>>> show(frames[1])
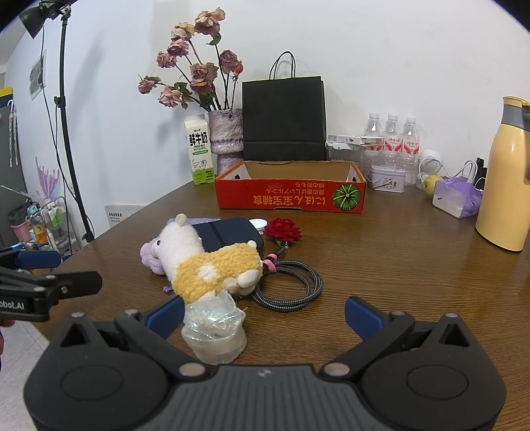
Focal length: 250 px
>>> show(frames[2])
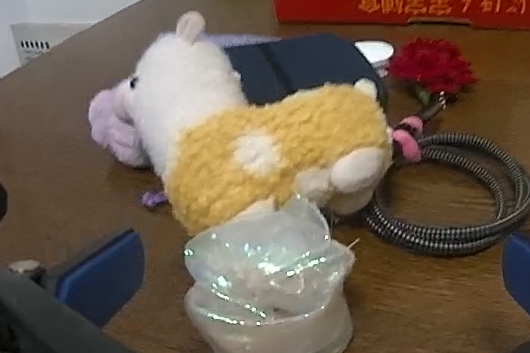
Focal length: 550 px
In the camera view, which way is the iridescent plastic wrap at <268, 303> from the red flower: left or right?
Left

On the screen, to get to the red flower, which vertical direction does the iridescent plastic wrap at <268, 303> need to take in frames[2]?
Up

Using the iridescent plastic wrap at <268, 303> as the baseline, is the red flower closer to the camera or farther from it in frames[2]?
Farther

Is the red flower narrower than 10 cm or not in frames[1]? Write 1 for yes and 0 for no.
1

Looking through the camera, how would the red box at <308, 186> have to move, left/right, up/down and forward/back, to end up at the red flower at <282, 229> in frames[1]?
Left 6.0 cm, then down 9.2 cm, then back 10.0 cm

